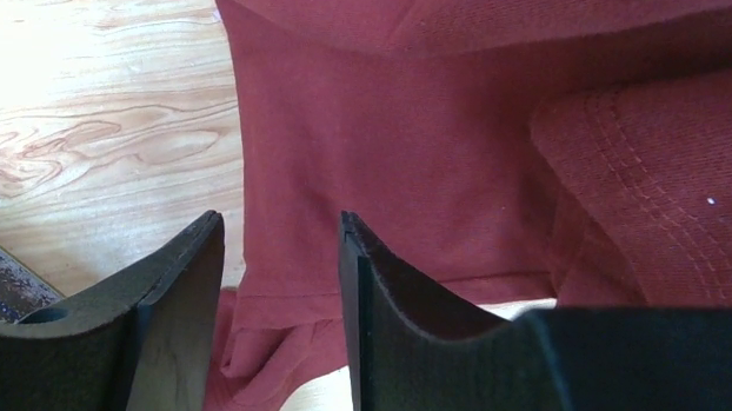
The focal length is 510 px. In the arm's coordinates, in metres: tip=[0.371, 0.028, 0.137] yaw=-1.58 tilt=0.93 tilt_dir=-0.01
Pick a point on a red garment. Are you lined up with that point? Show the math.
Red garment: pixel (607, 201)
Going straight down, the gripper lands at: (286, 214)
Error right in the image ≈ 0.079 m
Error up in the image ≈ 0.008 m
Image right, in the arm's axes = (cos(yaw), sin(yaw)) = (cos(-1.58), sin(-1.58)) = (-0.009, -1.000)
Image up, in the arm's axes = (-sin(yaw), cos(yaw)) = (1.000, -0.009)
Move = error right * image right + error up * image up = 0.079 * (-0.009, -1.000) + 0.008 * (1.000, -0.009) = (0.007, -0.079) m
New position = tip + move = (0.371, 0.028) + (0.007, -0.079) = (0.378, -0.051) m
Length of the move = sqrt(0.007^2 + (-0.079)^2) = 0.079 m
Lined up (within 0.02 m)? 0.079 >= 0.02, so no
